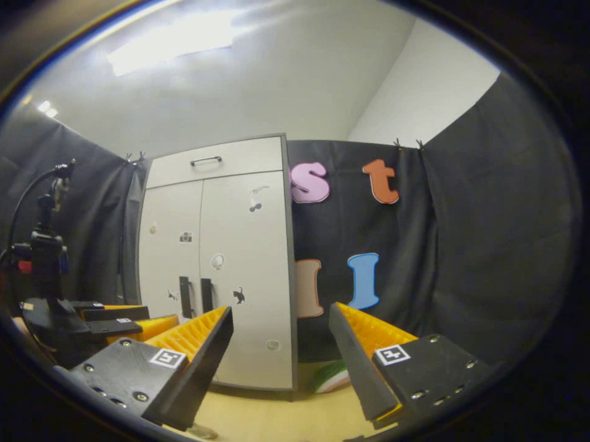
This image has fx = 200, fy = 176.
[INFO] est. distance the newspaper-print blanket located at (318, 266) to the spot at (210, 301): no newspaper-print blanket visible
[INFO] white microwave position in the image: not in view
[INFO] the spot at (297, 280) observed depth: 82.7 cm
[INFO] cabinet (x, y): (228, 264)
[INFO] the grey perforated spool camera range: not visible
